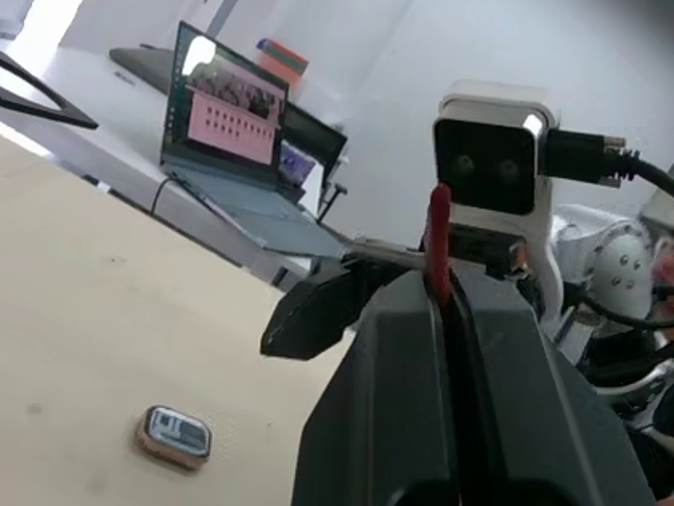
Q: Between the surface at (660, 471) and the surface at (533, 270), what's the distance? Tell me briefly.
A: I'd say 19.5 centimeters.
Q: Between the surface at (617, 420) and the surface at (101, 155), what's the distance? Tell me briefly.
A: I'd say 96.1 centimeters.
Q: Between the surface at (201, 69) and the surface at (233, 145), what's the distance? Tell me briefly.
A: I'd say 13.7 centimeters.
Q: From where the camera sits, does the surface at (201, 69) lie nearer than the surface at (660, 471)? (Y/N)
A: N.
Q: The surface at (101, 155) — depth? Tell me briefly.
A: About 94.0 centimeters.
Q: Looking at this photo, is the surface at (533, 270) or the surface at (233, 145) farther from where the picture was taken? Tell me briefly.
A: I'd go with the surface at (233, 145).
